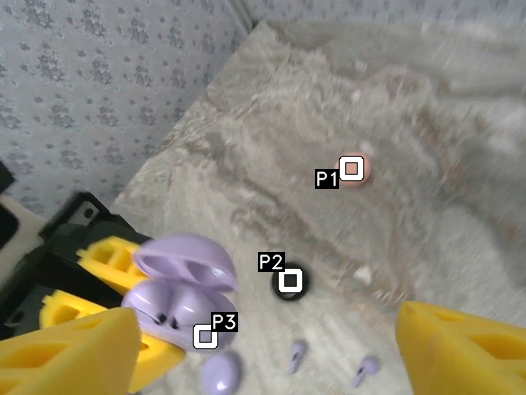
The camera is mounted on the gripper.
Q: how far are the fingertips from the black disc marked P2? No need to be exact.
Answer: about 12 in
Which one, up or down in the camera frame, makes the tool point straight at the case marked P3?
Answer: down
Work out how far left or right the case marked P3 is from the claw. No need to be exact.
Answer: left by 1 in
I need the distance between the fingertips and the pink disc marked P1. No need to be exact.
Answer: about 14 in
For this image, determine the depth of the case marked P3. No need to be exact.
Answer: about 5 in
